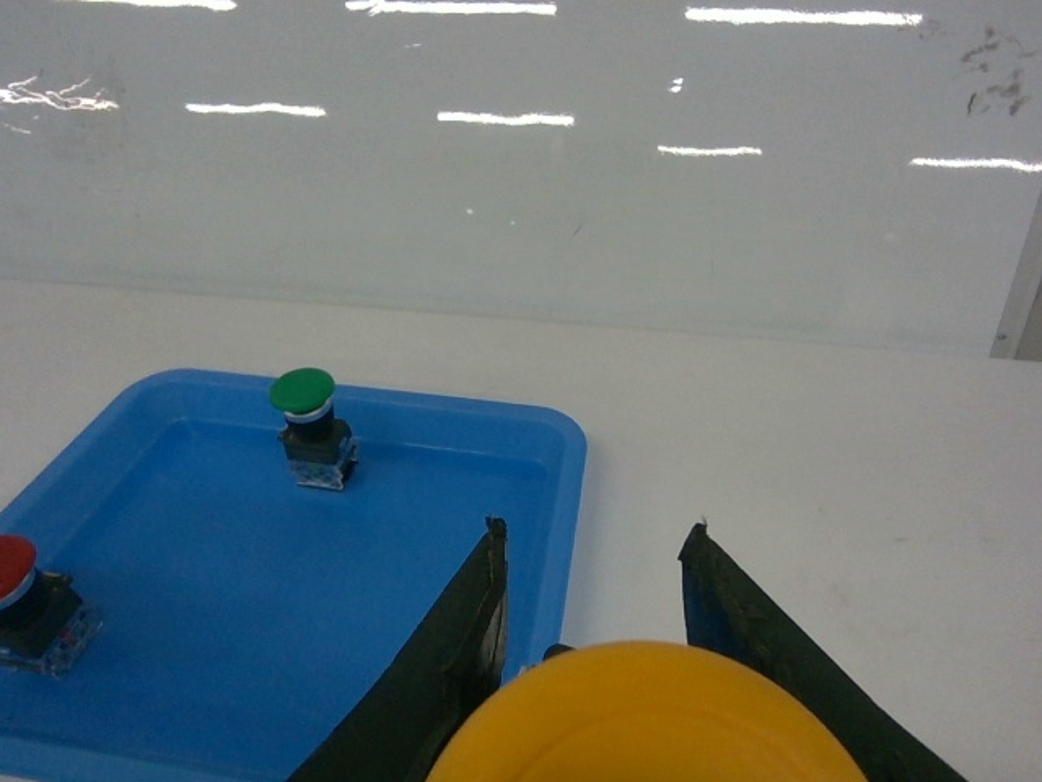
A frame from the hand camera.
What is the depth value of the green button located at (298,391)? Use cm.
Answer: Its depth is about 37.8 centimetres.
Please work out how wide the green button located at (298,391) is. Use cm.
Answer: Around 3.6 centimetres across.
